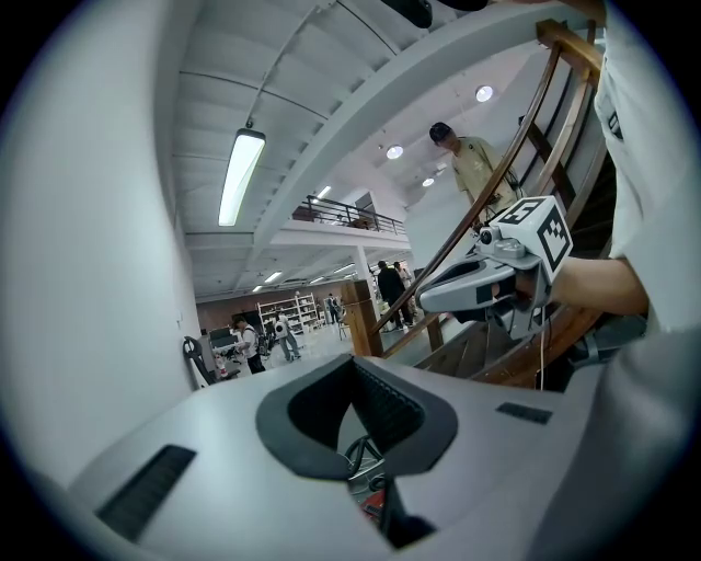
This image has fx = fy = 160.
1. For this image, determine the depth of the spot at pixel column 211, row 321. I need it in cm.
Approximately 460.3 centimeters
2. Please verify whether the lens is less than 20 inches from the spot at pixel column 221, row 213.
No
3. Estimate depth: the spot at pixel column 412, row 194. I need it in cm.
Approximately 663.2 centimeters
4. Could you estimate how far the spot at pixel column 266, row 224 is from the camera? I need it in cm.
Approximately 208.8 centimeters
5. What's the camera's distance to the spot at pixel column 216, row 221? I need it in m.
Approximately 1.884 meters
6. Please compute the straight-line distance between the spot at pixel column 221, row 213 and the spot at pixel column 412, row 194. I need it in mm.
Approximately 7330 millimeters
